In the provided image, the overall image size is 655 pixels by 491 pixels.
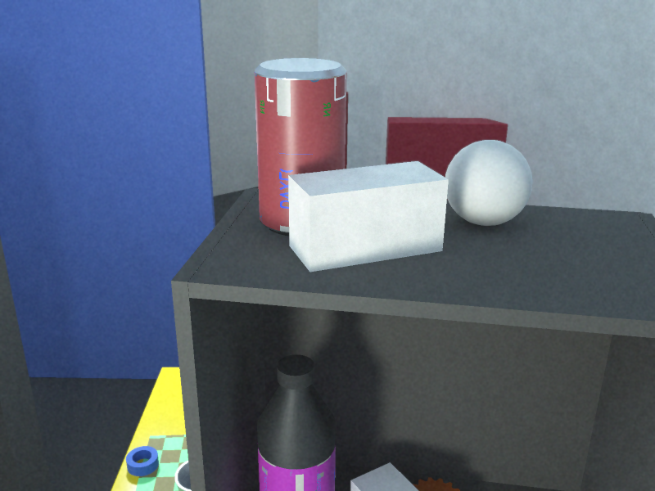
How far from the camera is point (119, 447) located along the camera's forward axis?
2.437 metres

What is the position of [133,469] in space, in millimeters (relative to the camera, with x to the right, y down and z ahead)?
(-321, 370, 1131)

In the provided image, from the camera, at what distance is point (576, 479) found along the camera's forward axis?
2.232ft

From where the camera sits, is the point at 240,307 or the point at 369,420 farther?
the point at 369,420

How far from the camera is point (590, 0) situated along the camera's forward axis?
3155 millimetres

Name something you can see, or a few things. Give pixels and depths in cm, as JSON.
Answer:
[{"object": "can", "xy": [296, 128], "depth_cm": 47.6}]

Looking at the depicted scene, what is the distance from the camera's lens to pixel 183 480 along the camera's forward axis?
1.054 metres

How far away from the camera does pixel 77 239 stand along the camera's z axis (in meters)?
2.556

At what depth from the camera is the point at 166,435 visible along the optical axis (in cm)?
122.8

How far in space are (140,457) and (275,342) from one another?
2.056 ft

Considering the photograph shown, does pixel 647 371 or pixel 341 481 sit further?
pixel 341 481

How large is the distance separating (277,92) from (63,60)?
207.2 cm

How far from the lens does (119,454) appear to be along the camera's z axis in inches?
94.57

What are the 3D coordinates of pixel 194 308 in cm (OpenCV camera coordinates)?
(-9.0, 4.2, 46.1)

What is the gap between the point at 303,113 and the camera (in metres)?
0.471

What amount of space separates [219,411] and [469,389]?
0.828ft

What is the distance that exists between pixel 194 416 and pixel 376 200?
0.202 m

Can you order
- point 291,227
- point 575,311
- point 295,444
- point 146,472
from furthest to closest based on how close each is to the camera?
point 146,472 > point 295,444 > point 291,227 > point 575,311
